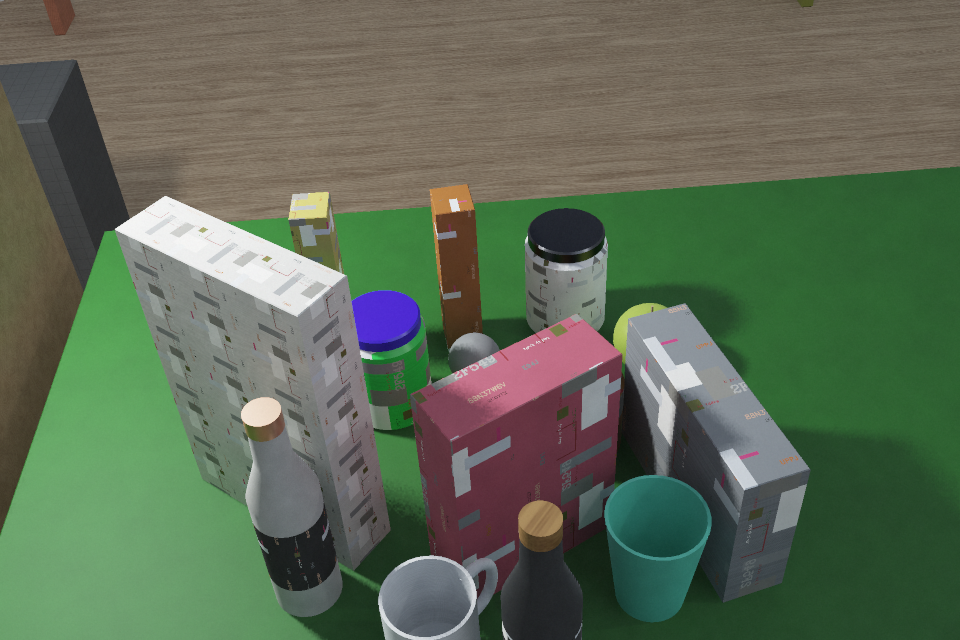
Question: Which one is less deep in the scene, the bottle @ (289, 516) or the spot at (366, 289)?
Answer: The bottle @ (289, 516).

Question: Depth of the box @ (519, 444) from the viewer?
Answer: 31.9 inches.

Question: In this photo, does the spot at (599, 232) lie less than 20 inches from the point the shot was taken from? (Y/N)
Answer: N.

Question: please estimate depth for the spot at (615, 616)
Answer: 35.3 inches.

